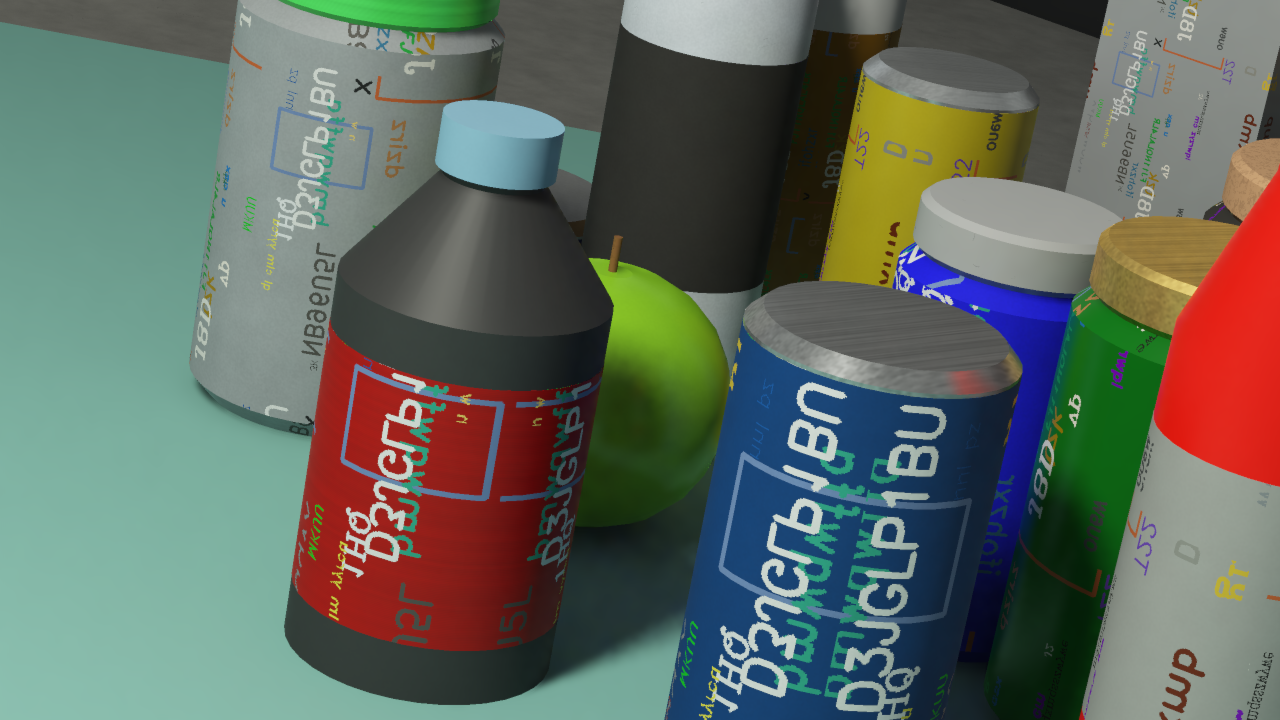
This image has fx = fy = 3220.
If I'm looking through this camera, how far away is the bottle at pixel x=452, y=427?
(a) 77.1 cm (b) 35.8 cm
(a)
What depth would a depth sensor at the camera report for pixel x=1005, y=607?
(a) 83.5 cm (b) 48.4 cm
(a)
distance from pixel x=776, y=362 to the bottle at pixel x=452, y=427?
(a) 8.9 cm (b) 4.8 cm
(a)
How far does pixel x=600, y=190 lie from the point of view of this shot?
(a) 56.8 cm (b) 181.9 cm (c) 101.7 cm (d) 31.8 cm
(c)
